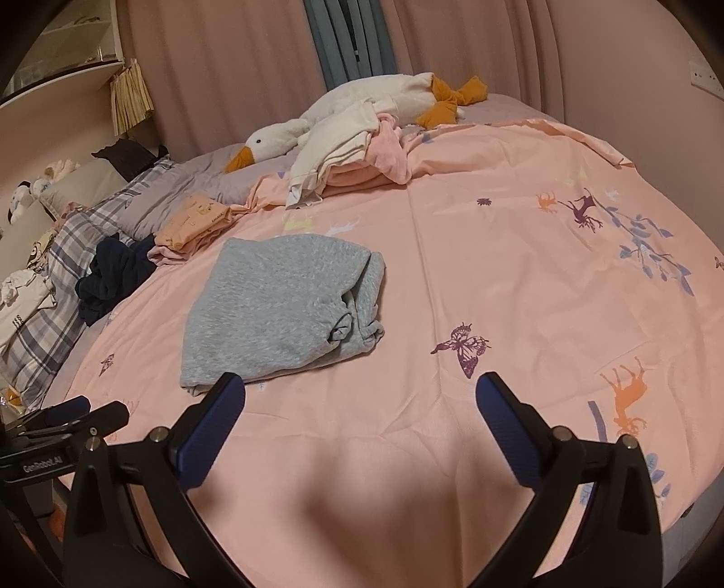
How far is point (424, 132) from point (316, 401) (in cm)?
62.0

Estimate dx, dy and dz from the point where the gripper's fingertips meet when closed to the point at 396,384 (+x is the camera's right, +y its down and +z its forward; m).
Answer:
(0.028, 0.042, 0.108)

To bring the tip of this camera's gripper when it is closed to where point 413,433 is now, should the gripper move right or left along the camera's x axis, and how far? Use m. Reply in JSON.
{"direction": "right", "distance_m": 0.039}

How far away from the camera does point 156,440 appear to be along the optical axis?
57 mm

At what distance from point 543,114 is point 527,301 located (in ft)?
3.49

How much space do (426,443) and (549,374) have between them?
12.6cm

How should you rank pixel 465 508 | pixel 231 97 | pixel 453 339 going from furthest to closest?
pixel 231 97 > pixel 453 339 > pixel 465 508

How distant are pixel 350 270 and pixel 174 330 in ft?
1.01

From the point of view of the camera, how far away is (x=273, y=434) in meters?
0.22

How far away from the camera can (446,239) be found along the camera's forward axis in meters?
0.38

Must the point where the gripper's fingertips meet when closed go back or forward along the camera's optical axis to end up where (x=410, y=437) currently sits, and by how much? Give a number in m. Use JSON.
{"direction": "forward", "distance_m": 0.068}

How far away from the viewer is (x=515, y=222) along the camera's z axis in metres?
0.37

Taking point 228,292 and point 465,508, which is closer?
point 465,508

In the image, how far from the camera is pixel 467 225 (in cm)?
39.2

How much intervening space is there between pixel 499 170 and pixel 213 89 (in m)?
1.47

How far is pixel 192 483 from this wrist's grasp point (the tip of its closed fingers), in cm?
9.1

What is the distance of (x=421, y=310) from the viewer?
29.4cm

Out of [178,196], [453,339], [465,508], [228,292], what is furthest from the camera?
[178,196]

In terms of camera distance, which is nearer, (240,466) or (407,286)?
(240,466)

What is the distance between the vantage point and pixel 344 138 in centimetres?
49.3

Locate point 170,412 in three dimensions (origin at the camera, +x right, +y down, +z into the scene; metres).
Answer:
(-0.236, 0.142, 0.257)

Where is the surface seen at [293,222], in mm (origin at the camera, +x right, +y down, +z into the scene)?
(-142, -151, 538)

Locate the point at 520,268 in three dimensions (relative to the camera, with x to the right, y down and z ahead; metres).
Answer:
(0.193, -0.035, 0.303)

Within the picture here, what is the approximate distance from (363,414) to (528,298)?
212 millimetres

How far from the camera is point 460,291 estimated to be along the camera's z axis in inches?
11.86

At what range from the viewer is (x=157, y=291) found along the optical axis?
461 mm

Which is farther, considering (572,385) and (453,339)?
(453,339)
